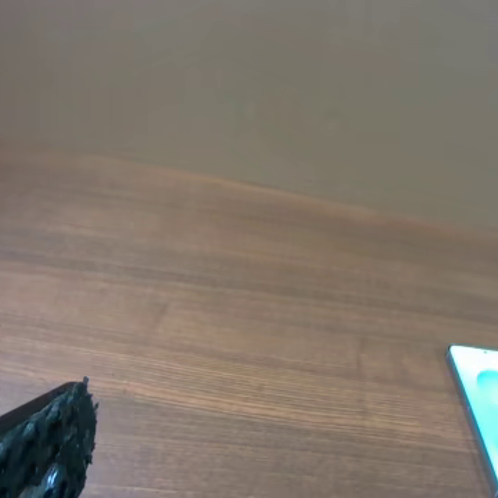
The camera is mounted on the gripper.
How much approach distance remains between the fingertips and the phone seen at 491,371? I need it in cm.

22.0

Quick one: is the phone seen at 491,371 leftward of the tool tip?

no

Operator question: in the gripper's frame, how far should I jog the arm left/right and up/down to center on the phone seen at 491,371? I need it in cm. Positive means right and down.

15.0, 18.3

